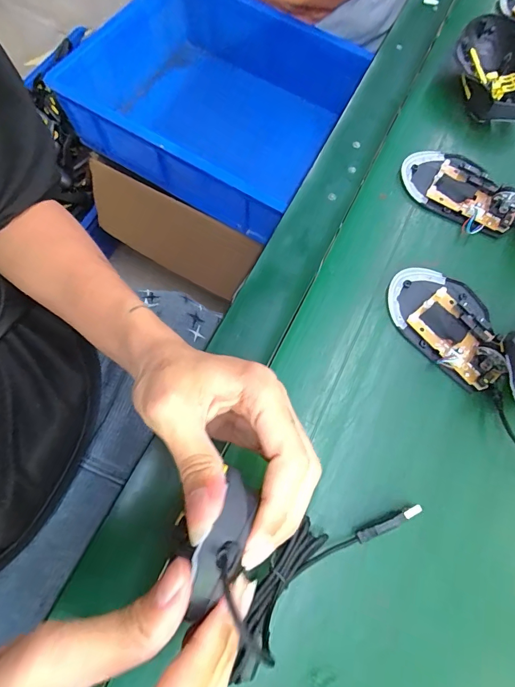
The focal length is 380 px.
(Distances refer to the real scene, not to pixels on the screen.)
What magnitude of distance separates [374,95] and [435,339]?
271mm

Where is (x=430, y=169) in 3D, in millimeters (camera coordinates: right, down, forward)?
(167, -169, 355)

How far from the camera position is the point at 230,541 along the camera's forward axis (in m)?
0.171

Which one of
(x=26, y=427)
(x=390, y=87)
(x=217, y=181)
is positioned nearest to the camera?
(x=26, y=427)

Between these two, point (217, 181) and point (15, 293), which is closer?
point (15, 293)

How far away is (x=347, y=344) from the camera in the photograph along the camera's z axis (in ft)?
1.041

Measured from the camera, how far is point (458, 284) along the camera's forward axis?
326 mm

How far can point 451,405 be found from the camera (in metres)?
0.307

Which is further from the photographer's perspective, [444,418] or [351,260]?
[351,260]

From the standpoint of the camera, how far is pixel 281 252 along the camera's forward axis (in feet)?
1.135

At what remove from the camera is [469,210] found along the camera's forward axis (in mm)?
338

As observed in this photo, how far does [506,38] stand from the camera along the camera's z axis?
36.6 centimetres

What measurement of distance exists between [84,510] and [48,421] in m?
0.111

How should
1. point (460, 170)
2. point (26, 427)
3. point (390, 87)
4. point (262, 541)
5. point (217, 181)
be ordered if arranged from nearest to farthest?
point (262, 541), point (26, 427), point (460, 170), point (390, 87), point (217, 181)

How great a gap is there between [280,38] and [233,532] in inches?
34.78

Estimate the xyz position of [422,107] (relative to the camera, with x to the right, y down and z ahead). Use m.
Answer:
(0.174, -0.249, 0.382)

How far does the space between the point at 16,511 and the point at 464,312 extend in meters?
0.376

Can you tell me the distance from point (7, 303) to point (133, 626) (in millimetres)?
262

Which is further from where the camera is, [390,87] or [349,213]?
[390,87]

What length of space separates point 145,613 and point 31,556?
259 millimetres

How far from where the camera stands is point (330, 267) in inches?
13.45

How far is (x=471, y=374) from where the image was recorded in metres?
0.302

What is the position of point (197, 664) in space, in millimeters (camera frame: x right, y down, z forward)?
(-22, 117, 152)
